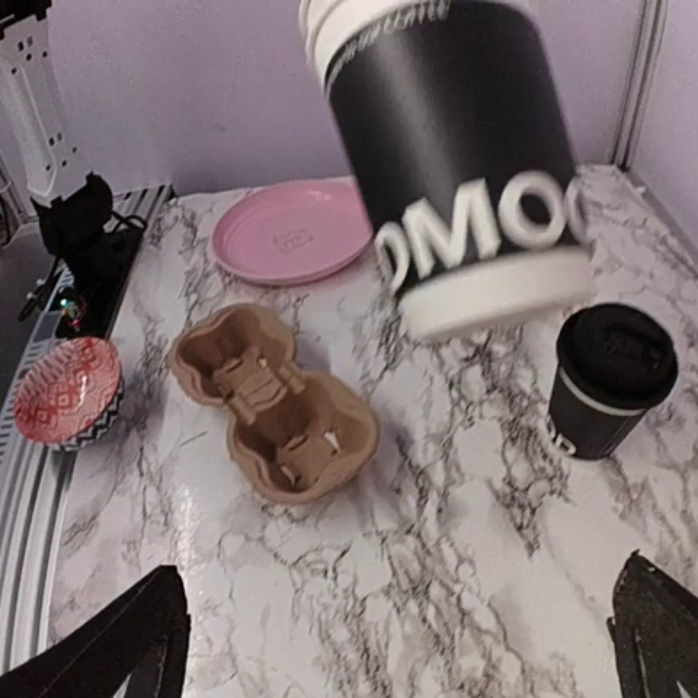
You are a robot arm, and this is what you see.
**What's the along-axis gap between the gripper tips and the tilted black cup at x=452, y=160? Give it in metres.**
0.069 m.

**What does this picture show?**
A marble-patterned tabletop holds a pink plate, a brown carton, a red patterned bowl and a black lidded cup, with another black cup close to the camera above it.

**What translation, sideways and vertical only, points the jaws at the tilted black cup at x=452, y=160? Give it in metres.**
Right 0.014 m; up 0.077 m.

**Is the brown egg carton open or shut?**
The brown egg carton is open.

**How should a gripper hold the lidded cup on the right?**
Gently around its sides, without squeezing hard.

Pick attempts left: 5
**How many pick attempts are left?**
There are 5 pick attempts left.

